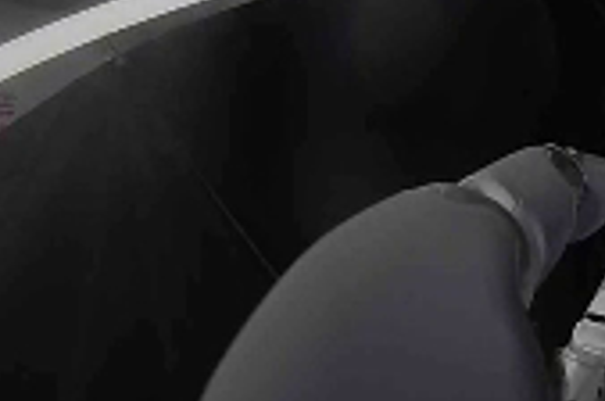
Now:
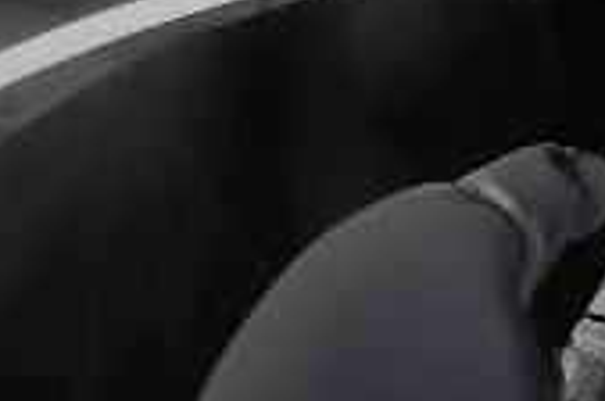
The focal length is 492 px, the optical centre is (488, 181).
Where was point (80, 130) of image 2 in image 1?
[73, 120]
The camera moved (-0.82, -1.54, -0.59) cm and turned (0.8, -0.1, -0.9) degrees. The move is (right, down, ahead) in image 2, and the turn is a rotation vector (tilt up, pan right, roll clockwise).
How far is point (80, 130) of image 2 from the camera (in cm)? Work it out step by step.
Match in image 1: (73, 120)
Lens distortion: too large to triangulate
Depth ≈ 68.3 cm
